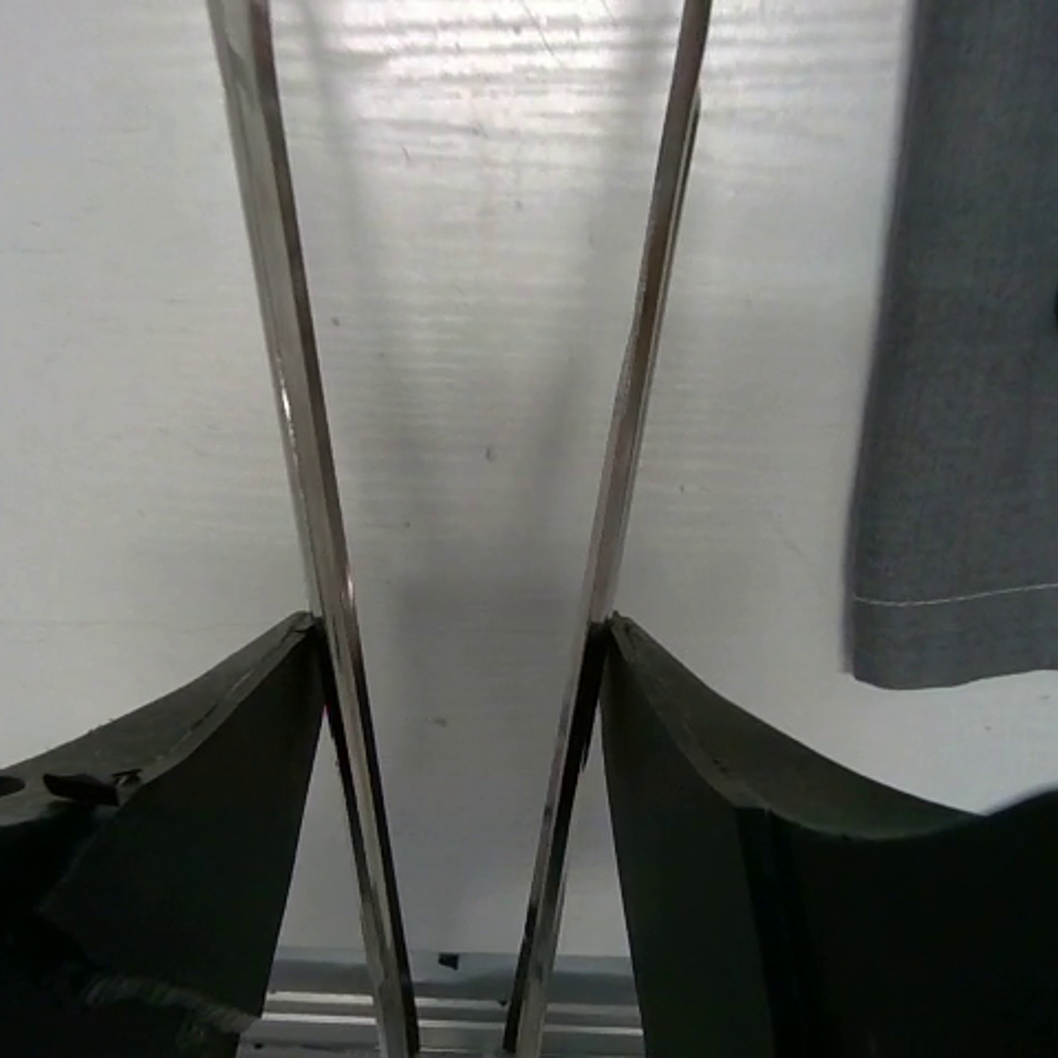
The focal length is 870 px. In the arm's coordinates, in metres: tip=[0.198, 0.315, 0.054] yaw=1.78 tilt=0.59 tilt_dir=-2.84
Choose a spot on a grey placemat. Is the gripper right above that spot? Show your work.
Grey placemat: at (1030, 505)
Where the gripper would land: (482, 560)
Error right in the image ≈ 0.113 m
Error up in the image ≈ 0.016 m
Image right, in the arm's axes = (cos(yaw), sin(yaw)) = (cos(1.78), sin(1.78)) = (-0.208, 0.978)
Image up, in the arm's axes = (-sin(yaw), cos(yaw)) = (-0.978, -0.208)
Move = error right × image right + error up × image up = 0.113 × (-0.208, 0.978) + 0.016 × (-0.978, -0.208) = (-0.039, 0.107) m
Target = tip + move = (0.198, 0.315) + (-0.039, 0.107) = (0.159, 0.422) m
Length of the move = √((-0.039)² + 0.107²) = 0.114 m
Lined up (within 0.02 m)? 0.114 ≥ 0.02, so no
